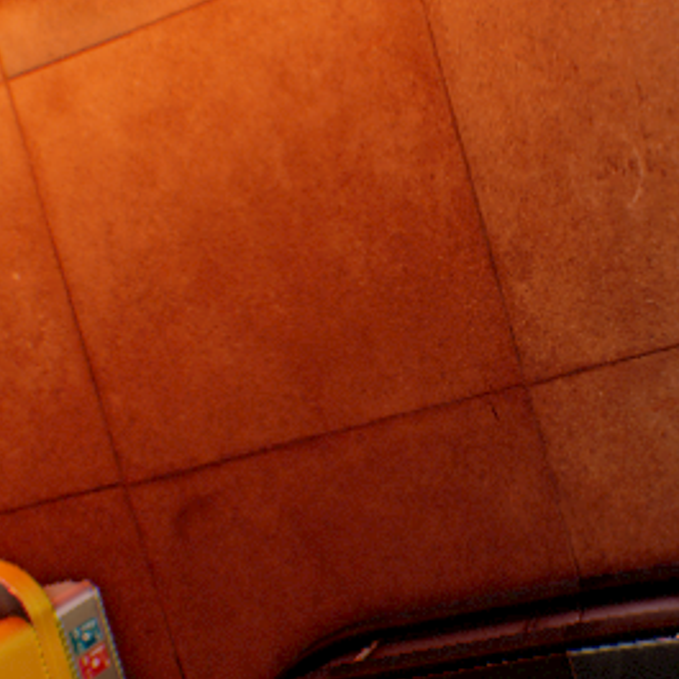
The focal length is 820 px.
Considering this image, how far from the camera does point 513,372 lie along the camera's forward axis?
257 centimetres

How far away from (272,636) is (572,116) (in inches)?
81.3

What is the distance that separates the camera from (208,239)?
2.94 metres

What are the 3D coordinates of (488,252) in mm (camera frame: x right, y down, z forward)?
(480, -278, 2558)

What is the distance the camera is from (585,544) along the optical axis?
2.55 metres

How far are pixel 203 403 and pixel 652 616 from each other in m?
1.68

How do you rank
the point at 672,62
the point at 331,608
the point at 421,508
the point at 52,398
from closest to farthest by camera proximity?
the point at 672,62
the point at 421,508
the point at 331,608
the point at 52,398

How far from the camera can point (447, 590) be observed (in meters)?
2.76

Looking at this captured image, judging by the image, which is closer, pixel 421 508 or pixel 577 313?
pixel 577 313

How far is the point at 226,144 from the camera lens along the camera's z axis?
2.87 meters

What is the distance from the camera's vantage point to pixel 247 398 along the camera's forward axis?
296 cm

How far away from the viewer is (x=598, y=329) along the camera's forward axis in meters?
2.45

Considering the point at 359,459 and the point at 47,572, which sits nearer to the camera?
the point at 359,459

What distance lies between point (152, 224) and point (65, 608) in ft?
4.26

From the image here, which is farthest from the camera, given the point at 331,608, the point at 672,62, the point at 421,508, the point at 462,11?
the point at 331,608

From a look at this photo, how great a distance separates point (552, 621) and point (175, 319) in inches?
64.1

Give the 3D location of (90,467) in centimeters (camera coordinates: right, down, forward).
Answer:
(-86, 46, 325)

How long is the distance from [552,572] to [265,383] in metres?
1.16

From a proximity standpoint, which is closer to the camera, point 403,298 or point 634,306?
point 634,306

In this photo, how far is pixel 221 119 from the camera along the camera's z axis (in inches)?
113

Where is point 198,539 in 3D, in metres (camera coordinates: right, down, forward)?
(-0.47, 0.71, 3.11)

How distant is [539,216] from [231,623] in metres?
1.82

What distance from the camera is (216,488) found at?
3056 millimetres
